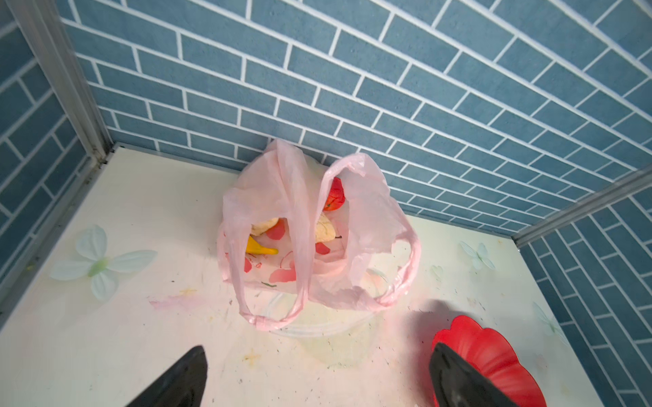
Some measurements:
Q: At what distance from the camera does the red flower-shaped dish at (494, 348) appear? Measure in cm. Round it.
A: ~43cm
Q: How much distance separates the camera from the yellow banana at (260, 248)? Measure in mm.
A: ~419mm
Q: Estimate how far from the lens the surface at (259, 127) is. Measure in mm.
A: ~453mm
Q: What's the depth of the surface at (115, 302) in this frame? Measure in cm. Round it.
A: ~32cm
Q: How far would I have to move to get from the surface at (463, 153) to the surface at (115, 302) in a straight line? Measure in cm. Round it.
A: ~70cm
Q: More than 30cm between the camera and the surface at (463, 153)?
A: yes
